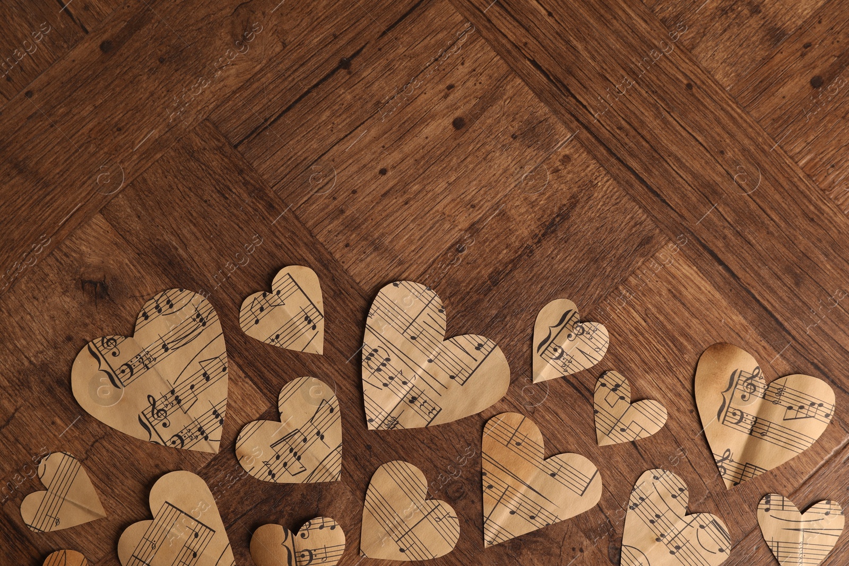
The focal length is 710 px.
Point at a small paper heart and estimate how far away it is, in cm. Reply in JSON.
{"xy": [295, 437], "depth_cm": 31.4}
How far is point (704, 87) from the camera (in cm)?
32.7
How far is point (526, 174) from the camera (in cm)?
32.4
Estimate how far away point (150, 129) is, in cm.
31.3
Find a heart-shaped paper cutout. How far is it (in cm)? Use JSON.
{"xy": [161, 375], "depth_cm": 31.0}
